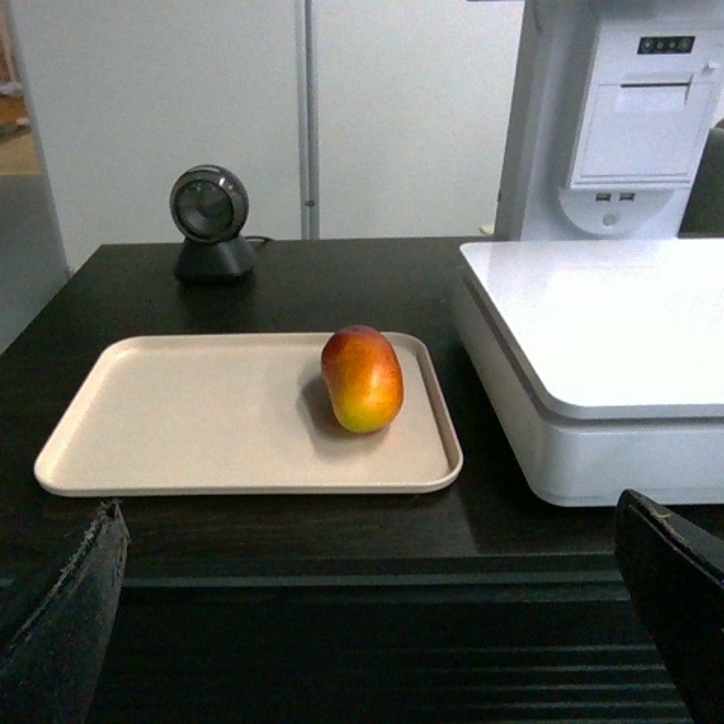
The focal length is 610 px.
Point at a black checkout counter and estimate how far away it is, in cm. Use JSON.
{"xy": [270, 528], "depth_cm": 39.0}
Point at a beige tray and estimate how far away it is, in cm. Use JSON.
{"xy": [195, 415], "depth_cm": 49.2}
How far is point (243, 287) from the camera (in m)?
0.728
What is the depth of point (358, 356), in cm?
45.7
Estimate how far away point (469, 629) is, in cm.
37.5
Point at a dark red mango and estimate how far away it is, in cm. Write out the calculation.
Location: (361, 380)
Endpoints: (327, 389), (401, 369)
Size in the image = √((401 - 327)² + (389 - 369)²) = 77 px
True size ≈ 5.8 cm
Distance = focal length × true size / size in the image = 610 × 5.8 / 77 = 45.9 cm
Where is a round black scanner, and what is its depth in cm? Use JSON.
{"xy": [210, 220], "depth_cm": 71.5}
